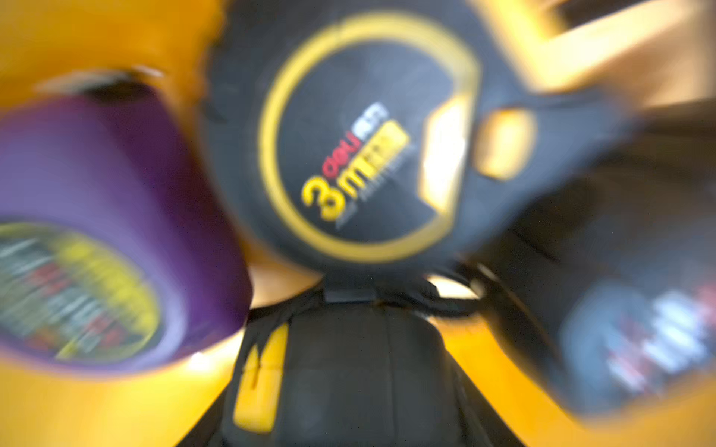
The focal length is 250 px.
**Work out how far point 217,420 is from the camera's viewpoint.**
~6.2 cm

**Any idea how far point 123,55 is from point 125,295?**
~5.8 cm

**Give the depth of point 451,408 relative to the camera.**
~6.3 cm

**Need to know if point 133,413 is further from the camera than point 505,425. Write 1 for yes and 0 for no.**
1

